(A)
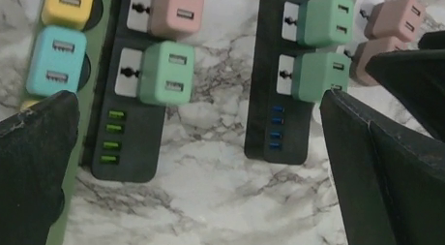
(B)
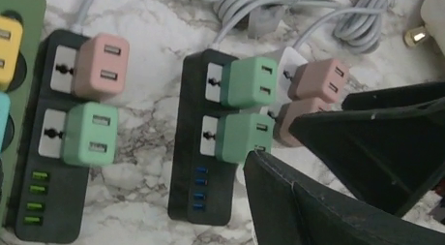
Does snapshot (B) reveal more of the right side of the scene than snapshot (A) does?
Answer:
yes
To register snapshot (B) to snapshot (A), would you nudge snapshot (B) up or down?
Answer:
up
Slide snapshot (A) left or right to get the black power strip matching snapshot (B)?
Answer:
left
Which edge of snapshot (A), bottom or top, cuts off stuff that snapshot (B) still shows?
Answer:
top
